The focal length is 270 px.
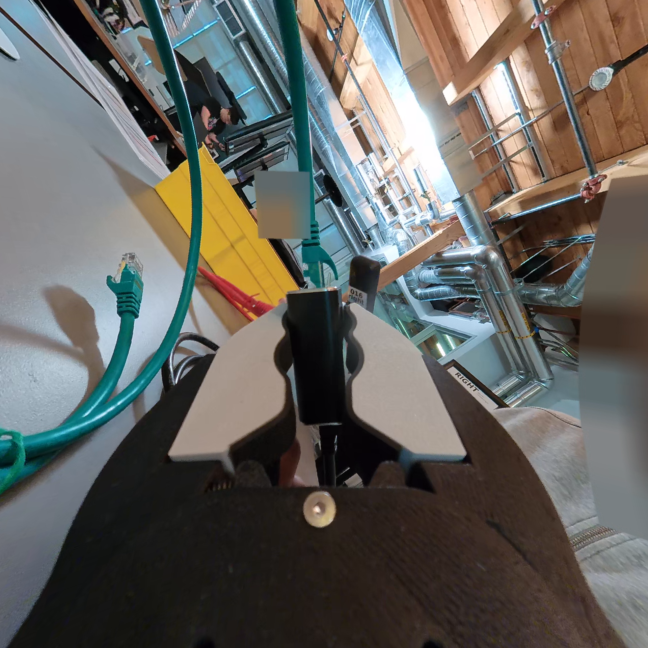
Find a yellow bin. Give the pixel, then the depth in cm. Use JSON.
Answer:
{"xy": [217, 217], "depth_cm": 43.0}

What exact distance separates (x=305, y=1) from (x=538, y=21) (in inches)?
156.68

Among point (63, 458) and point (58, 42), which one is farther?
point (58, 42)

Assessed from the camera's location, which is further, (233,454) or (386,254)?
(386,254)

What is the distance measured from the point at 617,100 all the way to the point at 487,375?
255.4cm

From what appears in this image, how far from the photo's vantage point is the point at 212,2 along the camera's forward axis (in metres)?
4.97

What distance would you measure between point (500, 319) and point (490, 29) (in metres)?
2.58

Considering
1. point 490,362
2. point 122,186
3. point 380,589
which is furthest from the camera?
point 490,362

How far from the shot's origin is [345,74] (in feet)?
13.21

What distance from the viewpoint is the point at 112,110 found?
19.11 inches

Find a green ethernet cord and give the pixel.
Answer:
[301,133]

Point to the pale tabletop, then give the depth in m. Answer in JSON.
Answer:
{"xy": [52, 210], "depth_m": 0.161}

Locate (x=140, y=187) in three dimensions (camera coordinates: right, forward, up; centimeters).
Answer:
(-24.2, 35.7, 17.9)

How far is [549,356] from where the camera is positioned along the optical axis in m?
3.15

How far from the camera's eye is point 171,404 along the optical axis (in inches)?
2.96

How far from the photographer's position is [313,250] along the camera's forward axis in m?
0.11

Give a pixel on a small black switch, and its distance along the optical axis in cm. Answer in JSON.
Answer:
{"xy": [315, 354], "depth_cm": 11.5}

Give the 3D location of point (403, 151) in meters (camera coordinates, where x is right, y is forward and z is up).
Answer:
(1.112, 3.821, 2.421)

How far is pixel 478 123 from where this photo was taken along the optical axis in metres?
2.90

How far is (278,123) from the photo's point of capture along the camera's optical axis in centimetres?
106.9

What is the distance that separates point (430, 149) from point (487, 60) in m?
0.67
